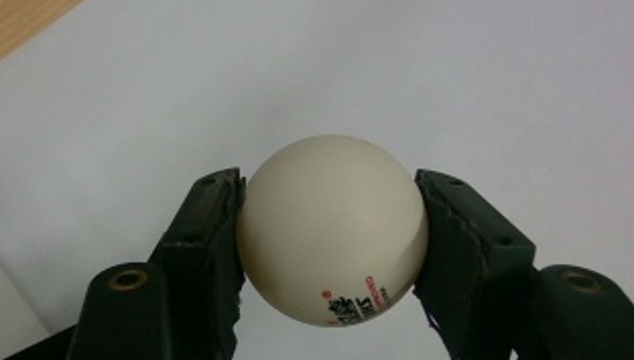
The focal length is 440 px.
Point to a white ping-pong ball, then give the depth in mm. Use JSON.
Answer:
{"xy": [330, 226], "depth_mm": 83}

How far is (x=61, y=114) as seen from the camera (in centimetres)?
26.5

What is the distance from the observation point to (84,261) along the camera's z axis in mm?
235

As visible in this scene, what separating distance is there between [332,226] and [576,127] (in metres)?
0.257

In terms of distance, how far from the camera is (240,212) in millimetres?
93

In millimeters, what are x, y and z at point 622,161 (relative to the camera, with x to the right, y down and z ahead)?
(183, -11, 277)

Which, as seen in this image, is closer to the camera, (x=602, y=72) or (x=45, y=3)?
(x=602, y=72)

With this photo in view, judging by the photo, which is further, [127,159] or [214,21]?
[214,21]

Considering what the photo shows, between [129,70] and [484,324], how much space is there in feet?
0.881

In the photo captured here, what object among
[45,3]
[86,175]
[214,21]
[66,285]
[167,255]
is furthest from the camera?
[45,3]

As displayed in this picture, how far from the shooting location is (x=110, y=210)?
0.246 metres

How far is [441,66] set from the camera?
0.959 feet

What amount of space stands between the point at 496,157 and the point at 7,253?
0.289 m

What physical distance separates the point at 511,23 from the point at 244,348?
0.879 feet

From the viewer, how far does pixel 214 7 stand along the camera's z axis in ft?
0.979

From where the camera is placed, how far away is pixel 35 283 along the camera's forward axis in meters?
0.229

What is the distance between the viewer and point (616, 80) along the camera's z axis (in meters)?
0.296

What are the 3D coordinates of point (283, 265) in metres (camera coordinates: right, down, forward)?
(-0.007, 0.016, 0.084)
